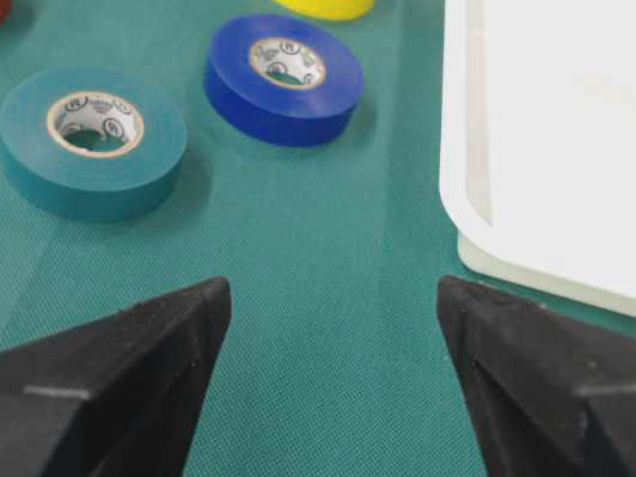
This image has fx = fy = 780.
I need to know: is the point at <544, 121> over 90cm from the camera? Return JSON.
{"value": false}

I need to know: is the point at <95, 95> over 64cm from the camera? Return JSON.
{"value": false}

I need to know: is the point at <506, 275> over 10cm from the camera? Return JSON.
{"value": true}

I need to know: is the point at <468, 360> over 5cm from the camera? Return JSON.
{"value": true}

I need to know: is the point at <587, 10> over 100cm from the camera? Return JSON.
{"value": false}

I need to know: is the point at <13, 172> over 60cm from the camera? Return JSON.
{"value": false}

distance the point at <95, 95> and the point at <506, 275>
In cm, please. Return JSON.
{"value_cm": 18.7}

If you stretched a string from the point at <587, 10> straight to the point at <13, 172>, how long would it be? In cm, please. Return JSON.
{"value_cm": 38.9}

